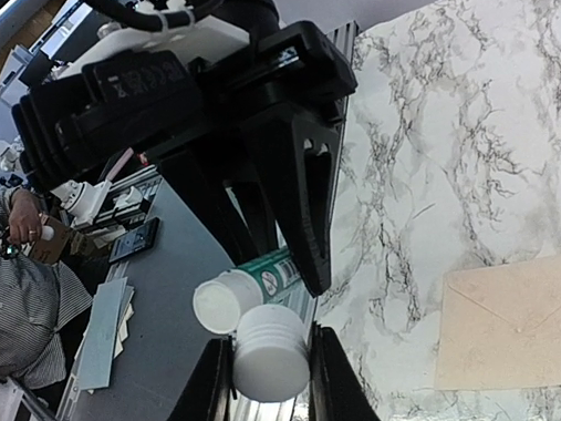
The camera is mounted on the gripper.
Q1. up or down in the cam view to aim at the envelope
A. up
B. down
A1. B

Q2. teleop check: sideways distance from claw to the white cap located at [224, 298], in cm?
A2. 1.1 cm to the left

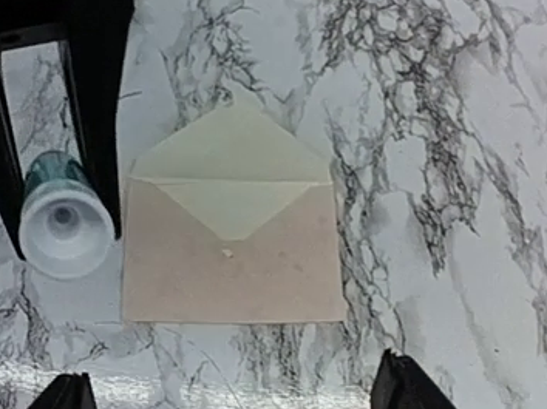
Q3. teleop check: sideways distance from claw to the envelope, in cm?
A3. 1.2 cm to the right

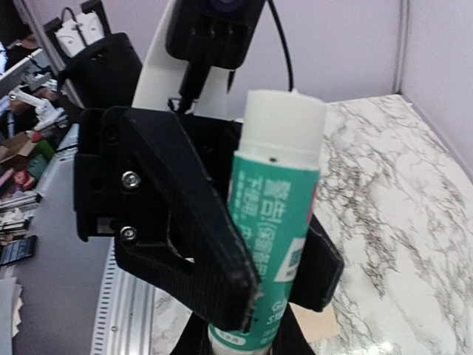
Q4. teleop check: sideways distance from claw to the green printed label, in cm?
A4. 0.7 cm to the right

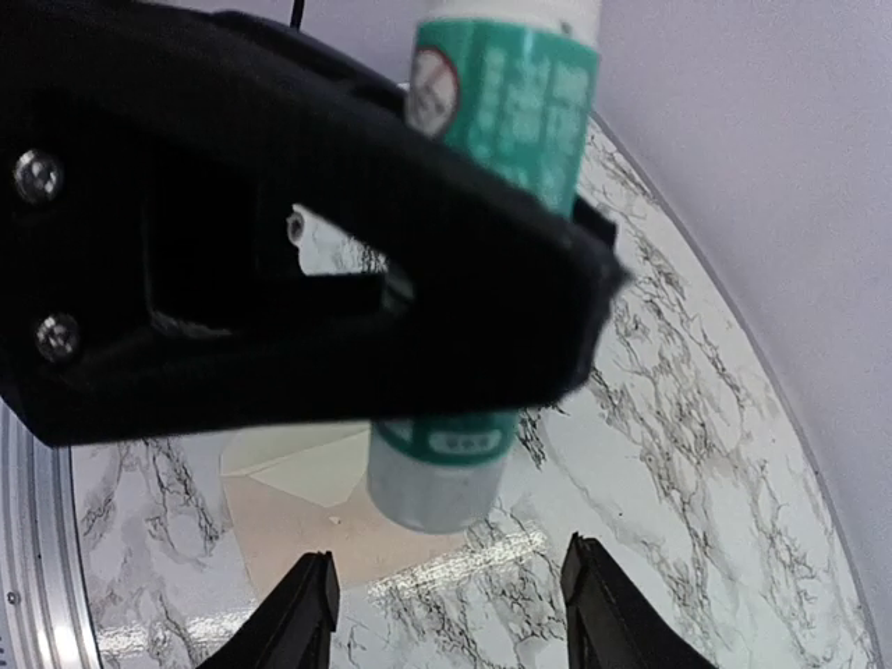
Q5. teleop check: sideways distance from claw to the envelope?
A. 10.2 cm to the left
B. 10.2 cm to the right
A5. A

